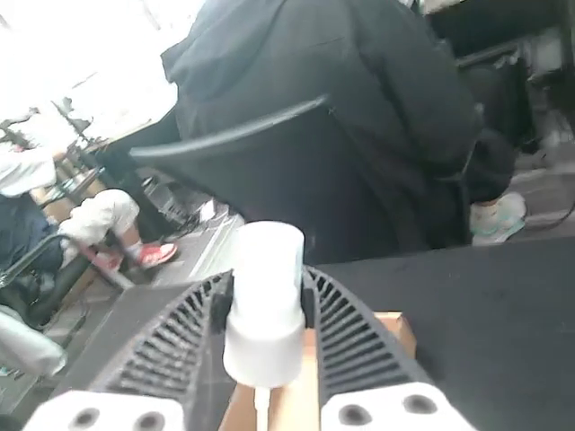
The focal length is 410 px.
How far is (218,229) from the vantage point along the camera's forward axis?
2.101 meters

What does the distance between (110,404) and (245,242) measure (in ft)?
0.175

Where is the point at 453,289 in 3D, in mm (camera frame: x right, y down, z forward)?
(175, 79, 419)

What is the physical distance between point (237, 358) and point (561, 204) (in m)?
1.273

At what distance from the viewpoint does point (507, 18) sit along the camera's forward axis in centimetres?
110.9

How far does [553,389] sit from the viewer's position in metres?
0.313

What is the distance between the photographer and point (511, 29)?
112.5 centimetres

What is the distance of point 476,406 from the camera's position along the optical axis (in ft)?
1.084

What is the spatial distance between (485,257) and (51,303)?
172.8cm

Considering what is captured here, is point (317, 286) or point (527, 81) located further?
point (527, 81)

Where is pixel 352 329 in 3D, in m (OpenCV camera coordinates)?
(0.017, 0.029, 0.100)

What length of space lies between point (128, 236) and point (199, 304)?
198.7 cm

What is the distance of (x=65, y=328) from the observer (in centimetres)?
205.4

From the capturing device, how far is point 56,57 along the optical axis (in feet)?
7.416

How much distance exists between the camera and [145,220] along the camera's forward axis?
2230 mm

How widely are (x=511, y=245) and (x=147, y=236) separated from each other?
2087mm

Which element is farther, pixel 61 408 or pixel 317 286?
pixel 317 286

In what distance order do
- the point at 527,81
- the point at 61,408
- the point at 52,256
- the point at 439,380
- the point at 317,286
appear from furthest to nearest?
the point at 52,256
the point at 527,81
the point at 439,380
the point at 317,286
the point at 61,408

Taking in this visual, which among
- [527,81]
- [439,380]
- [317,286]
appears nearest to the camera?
[317,286]

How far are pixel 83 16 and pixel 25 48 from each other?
0.380 meters

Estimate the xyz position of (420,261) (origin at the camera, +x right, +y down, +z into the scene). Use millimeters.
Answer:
(157, 57, 465)

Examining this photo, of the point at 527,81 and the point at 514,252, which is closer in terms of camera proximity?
the point at 514,252

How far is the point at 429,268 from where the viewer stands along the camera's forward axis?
452mm
